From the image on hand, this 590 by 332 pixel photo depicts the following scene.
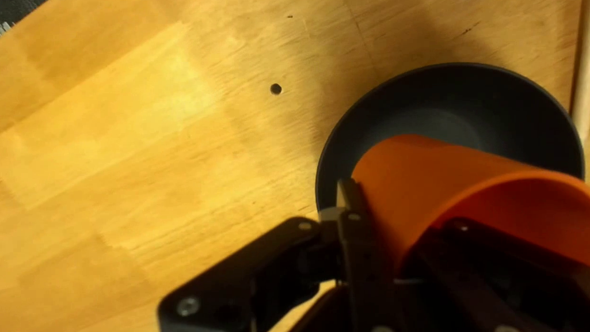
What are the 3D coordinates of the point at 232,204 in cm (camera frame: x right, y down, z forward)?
(-6.0, 3.8, 33.8)

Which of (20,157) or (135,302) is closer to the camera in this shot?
(20,157)

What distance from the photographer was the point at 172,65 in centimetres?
30.0

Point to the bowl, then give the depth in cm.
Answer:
(523,107), 22.7 cm

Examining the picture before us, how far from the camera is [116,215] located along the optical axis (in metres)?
0.362

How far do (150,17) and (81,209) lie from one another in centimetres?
21.2

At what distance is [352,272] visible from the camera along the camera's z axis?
3.54 inches

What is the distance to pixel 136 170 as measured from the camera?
34.0 centimetres

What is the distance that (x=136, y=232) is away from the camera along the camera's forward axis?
1.202 ft

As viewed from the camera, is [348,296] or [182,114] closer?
[348,296]

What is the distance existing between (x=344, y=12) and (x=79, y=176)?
0.297 metres

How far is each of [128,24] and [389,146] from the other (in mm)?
249

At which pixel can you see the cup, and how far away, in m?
(408, 179), 0.130 m

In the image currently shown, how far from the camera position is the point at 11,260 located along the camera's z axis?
15.98 inches

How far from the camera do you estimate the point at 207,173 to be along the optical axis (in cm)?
33.0

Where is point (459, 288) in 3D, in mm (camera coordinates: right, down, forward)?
(39, 29, 83)

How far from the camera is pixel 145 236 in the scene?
0.366 m

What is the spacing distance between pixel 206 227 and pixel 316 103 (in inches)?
6.57

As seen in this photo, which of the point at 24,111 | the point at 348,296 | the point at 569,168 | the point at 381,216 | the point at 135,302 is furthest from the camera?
the point at 135,302
